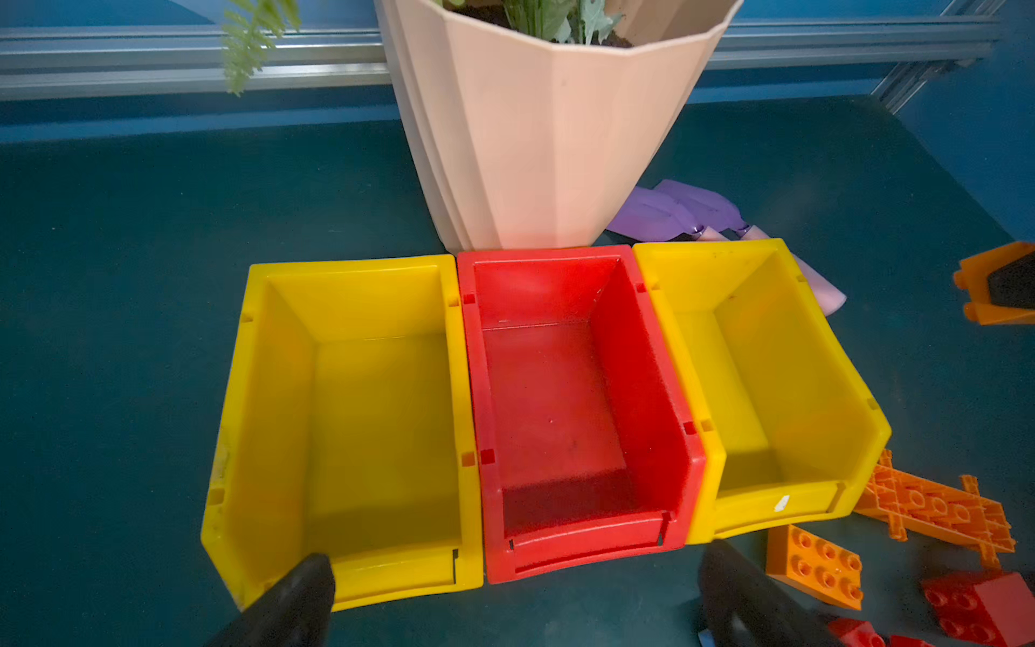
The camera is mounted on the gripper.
Question: Regardless of apparent size in the photo, which is smaller, the small orange six-stud plastic brick at (806, 562) or the red bin at (591, 452)?
Answer: the small orange six-stud plastic brick

Question: I need the yellow bin at (346, 473) at the flower pot at (537, 124). Do I move it left or right in the picture?
Answer: right

Question: Is the yellow bin at (346, 473) more than 0.05 m wide from edge to edge?
Answer: yes

Question: How must the small orange six-stud plastic brick at (806, 562) translate in the camera frame (left/right, up/down, forward/back) to arrive where the yellow bin at (346, 473) is?
Answer: left 0.30 m / up 0.05 m / forward 0.01 m

Question: For a robot that picked up the small orange six-stud plastic brick at (806, 562), which way would it carry it to reach the red bin at (591, 452), left or right in the frame?
Answer: left

Question: Should the flower pot at (537, 124) go down or up in the frame in order to reach the red bin at (591, 452)?
Answer: down

